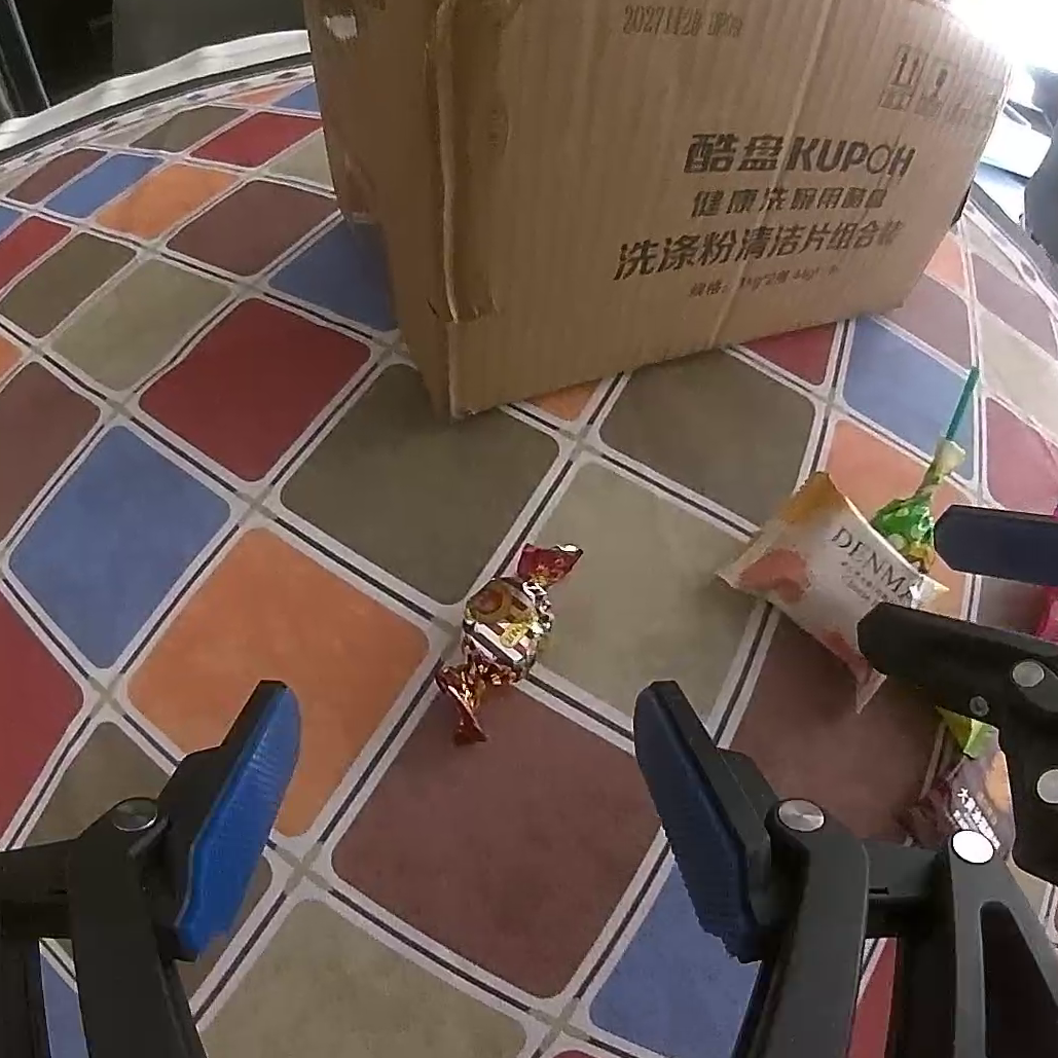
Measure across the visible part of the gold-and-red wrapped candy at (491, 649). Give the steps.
Actual size ≈ 5.0 cm
Edge pixels: (457, 723), (540, 547)
Apparent size = sqrt((540 - 457)^2 + (723 - 547)^2) = 195 px
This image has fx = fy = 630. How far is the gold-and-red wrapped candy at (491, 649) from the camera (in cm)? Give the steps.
Distance = focal length * actual size / apparent size = 630 * 5.0 / 195 = 16.2 cm
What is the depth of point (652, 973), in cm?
12.4
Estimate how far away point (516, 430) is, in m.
0.202
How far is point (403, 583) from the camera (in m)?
0.176
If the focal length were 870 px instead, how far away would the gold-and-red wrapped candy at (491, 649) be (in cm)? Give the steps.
Distance = focal length * actual size / apparent size = 870 * 5.0 / 195 = 22.3 cm
